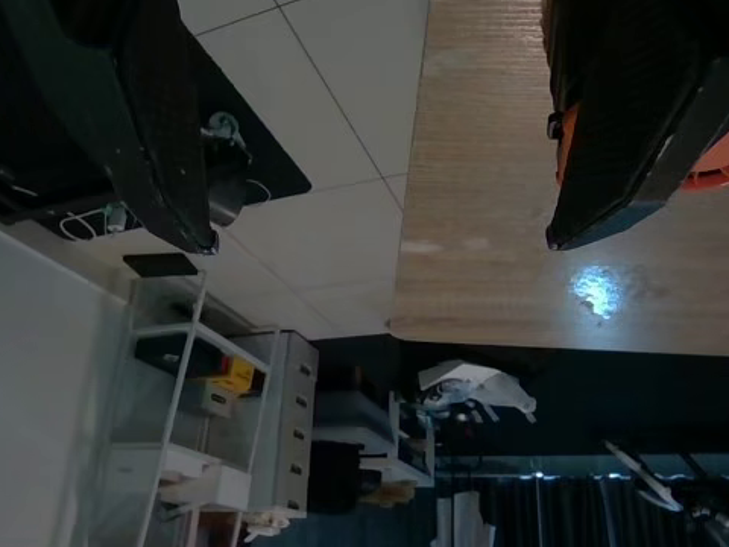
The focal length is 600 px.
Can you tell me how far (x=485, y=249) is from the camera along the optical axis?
450 millimetres

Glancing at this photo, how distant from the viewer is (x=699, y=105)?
72 millimetres

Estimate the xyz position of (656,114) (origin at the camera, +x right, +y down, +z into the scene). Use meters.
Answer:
(0.036, -0.019, 0.077)

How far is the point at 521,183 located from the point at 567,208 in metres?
0.275

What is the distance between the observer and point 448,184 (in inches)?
14.80

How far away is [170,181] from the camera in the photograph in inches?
3.36

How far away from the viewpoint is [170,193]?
87 millimetres

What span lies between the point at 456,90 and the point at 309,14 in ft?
2.846

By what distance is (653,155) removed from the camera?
0.261 ft

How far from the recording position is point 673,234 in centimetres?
42.3

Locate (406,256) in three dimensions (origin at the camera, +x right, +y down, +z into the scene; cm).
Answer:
(3.1, -1.3, 46.3)

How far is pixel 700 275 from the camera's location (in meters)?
0.479

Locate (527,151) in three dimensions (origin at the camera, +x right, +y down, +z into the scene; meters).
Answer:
(0.090, -0.067, 0.344)

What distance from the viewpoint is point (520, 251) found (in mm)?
451
